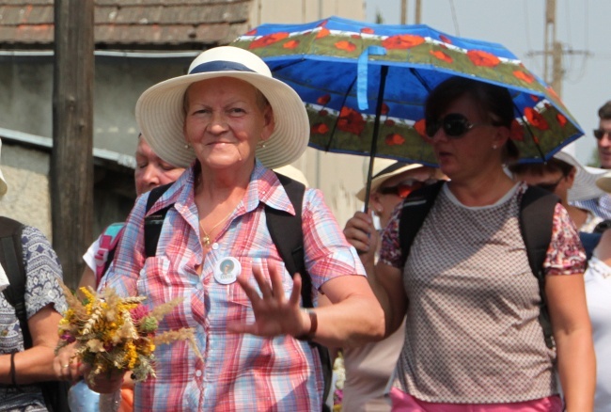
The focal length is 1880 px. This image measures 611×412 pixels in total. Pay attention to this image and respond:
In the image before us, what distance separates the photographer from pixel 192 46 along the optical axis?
19706 millimetres

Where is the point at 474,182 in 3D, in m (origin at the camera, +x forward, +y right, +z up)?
(7.41, 0.67, 0.09)

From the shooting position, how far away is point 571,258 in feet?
23.0

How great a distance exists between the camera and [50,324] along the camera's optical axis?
23.0 feet

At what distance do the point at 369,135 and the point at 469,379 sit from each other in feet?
7.51

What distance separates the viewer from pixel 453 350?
23.4 ft

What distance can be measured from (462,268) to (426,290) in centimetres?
18

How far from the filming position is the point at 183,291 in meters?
6.12

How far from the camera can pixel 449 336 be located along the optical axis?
714cm

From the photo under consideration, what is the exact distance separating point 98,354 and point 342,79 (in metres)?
3.35

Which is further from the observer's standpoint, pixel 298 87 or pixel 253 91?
pixel 298 87

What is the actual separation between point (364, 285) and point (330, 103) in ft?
10.1

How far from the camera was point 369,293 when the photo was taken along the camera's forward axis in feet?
19.7

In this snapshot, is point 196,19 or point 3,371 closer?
point 3,371

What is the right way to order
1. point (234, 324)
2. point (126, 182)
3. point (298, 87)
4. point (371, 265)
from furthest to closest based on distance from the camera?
point (126, 182) → point (298, 87) → point (371, 265) → point (234, 324)

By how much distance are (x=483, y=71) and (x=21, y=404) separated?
6.91 feet

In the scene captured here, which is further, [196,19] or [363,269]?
[196,19]

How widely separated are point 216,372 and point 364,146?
3.26m

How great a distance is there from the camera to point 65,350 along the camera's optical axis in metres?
6.18

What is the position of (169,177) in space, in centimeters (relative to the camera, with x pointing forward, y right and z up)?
(931, -67, 14)

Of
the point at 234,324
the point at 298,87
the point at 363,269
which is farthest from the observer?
the point at 298,87

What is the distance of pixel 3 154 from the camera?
17.7 m

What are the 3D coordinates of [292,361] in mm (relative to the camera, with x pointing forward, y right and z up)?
(6102, -41, -505)
